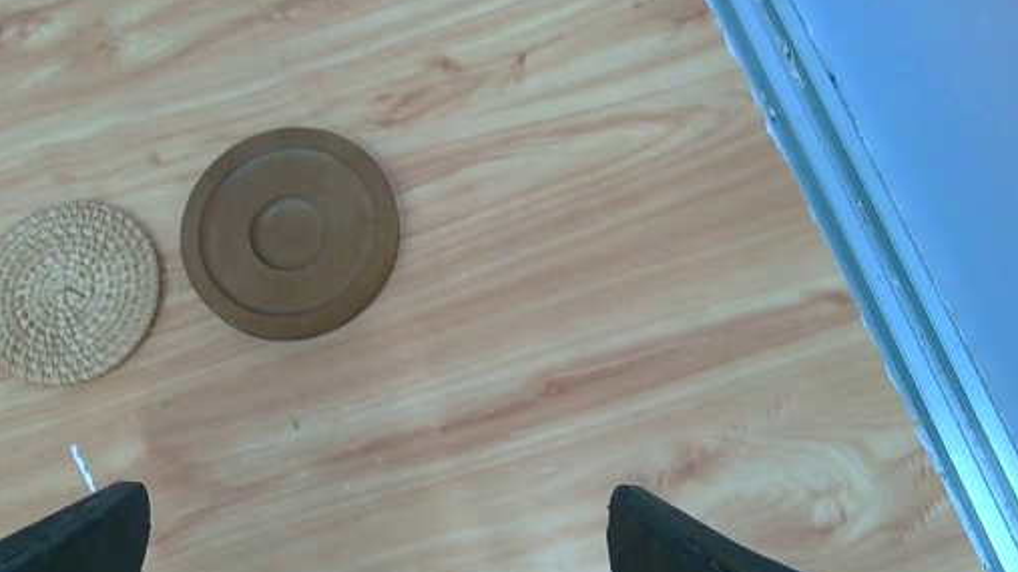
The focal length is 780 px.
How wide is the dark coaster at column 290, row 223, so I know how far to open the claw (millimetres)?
About 109 mm, judging by the image.

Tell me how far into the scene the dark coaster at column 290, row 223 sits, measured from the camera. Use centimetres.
38.8 cm, roughly.

